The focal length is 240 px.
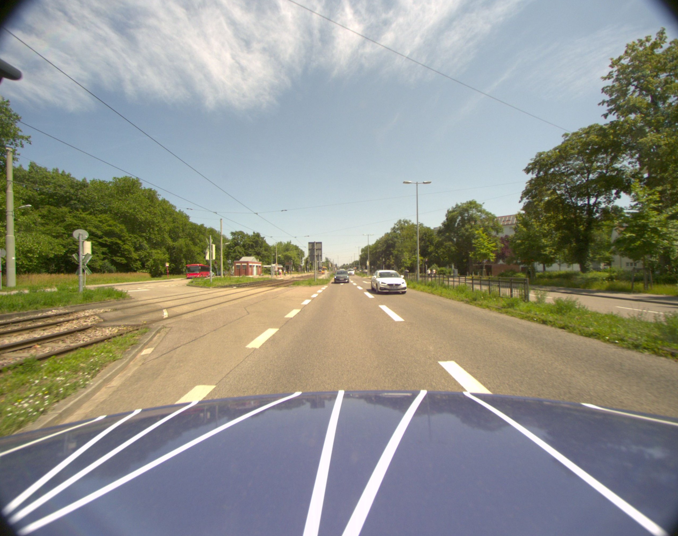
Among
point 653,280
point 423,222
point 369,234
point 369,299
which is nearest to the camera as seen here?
point 369,299

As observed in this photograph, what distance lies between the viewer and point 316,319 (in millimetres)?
8066

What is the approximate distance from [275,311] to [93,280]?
1137 inches

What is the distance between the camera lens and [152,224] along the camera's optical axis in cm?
5379

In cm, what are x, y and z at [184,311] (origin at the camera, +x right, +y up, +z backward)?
(-596, -167, -949)

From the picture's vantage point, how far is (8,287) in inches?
731

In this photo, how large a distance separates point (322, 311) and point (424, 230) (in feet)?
229

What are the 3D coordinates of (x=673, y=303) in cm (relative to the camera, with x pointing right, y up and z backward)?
(1420, -152, -1009)

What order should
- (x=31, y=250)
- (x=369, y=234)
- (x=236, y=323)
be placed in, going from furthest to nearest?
(x=369, y=234) > (x=31, y=250) > (x=236, y=323)

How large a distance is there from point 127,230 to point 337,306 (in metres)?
59.1

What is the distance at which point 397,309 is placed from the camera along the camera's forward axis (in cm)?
958

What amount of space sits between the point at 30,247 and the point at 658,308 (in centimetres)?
4583

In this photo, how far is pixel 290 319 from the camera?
7993 millimetres

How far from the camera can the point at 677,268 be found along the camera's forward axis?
1477 centimetres

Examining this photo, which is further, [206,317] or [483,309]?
[483,309]

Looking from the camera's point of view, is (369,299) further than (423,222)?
No

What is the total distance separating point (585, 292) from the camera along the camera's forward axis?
14.7 metres

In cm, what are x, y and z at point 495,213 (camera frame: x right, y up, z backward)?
(2763, 942, -4240)

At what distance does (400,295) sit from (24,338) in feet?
47.2

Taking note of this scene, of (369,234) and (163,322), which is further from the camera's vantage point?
(369,234)

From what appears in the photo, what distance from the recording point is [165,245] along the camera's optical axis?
61.3 m

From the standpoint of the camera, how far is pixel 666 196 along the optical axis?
15061mm

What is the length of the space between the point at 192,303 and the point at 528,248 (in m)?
26.1
